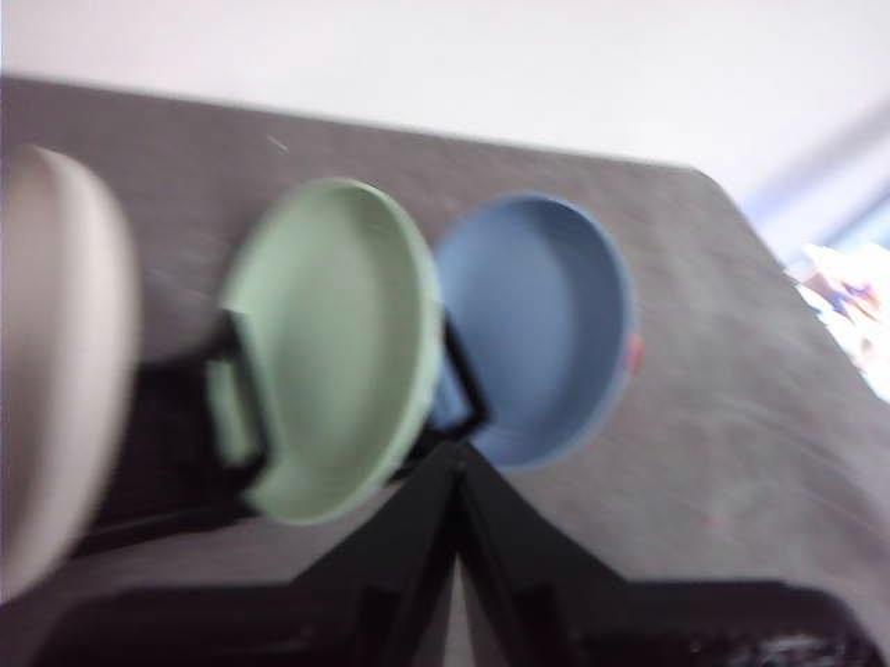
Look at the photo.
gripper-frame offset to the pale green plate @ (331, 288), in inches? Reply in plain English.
Go 3.2 inches left, 1.7 inches down and 11.4 inches forward.
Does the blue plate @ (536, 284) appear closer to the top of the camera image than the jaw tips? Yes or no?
Yes.
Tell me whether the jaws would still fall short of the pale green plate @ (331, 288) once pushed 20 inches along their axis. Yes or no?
no
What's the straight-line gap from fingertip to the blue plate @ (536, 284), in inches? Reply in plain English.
Around 14.6 inches to the blue plate @ (536, 284).
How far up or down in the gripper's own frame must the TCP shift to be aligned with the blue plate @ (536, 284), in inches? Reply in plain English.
The TCP, moving up or down in the gripper's own frame to center on the blue plate @ (536, 284), needs to go 2.4 inches down.
